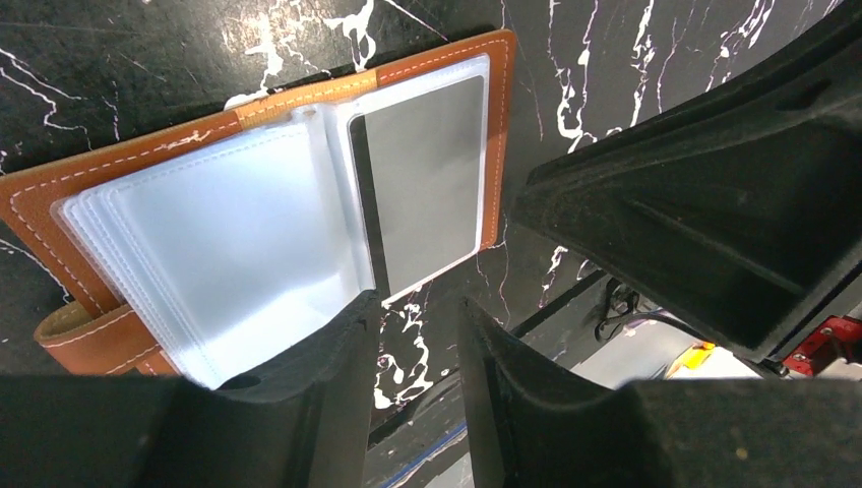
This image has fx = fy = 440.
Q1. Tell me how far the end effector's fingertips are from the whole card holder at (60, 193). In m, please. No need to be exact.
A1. 0.10 metres

